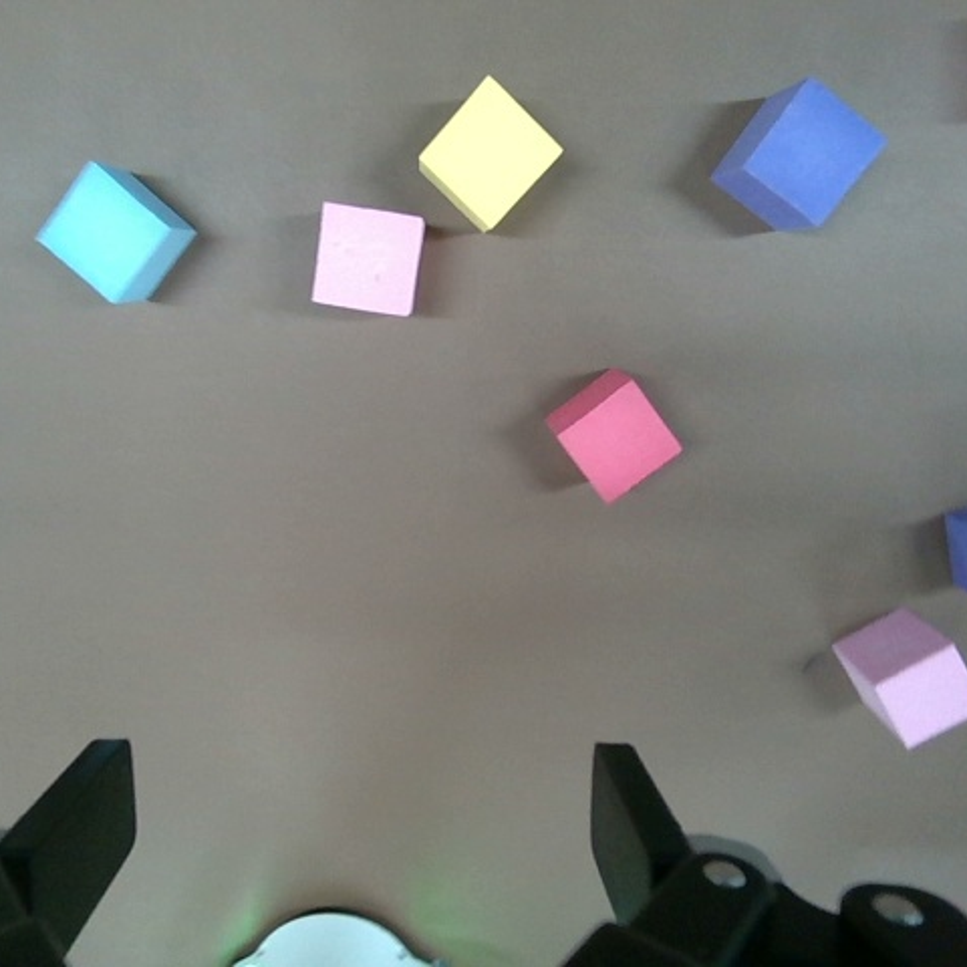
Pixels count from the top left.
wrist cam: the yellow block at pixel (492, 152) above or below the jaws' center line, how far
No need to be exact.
Go 235 mm up.
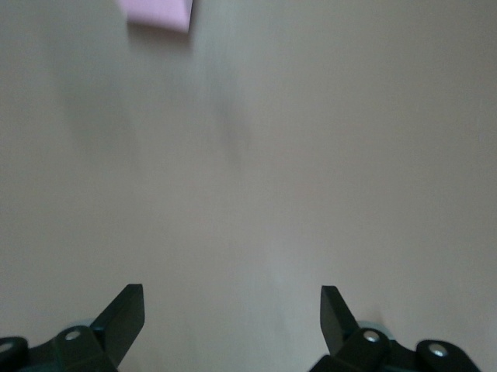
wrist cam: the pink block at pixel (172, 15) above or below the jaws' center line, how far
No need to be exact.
Go 202 mm up.
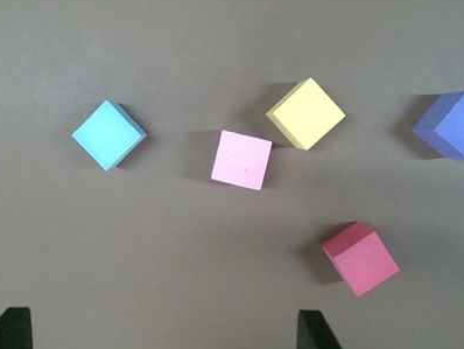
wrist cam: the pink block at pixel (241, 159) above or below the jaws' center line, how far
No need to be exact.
Go 36 mm up.
